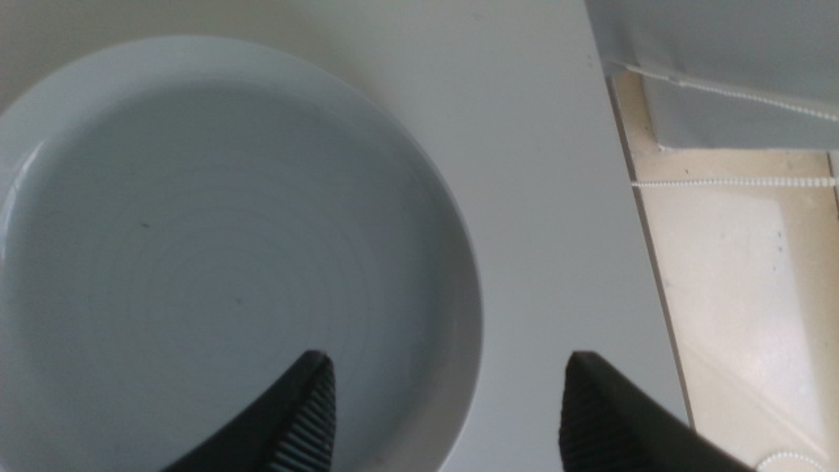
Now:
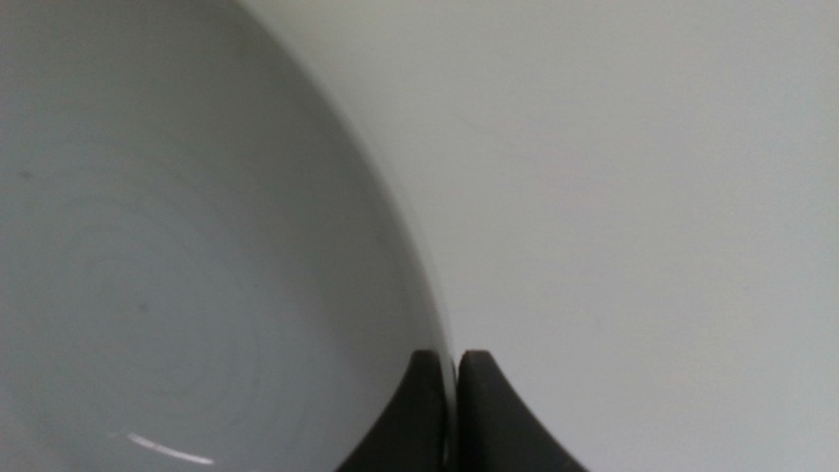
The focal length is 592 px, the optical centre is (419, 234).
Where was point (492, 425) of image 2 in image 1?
on the gripper
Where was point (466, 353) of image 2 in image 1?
on the gripper
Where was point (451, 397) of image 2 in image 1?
on the gripper
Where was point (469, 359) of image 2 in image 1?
on the gripper
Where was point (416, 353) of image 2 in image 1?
on the gripper
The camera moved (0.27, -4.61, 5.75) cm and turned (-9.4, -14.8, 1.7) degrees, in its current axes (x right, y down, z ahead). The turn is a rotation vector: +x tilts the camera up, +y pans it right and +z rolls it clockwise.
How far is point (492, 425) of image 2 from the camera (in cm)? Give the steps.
In image 1: it moves with the camera, so can't triangulate
Depth by eye ~ 8.7 cm
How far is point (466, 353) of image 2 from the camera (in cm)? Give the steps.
In image 1: it moves with the camera, so can't triangulate
Depth by eye ~ 11.5 cm
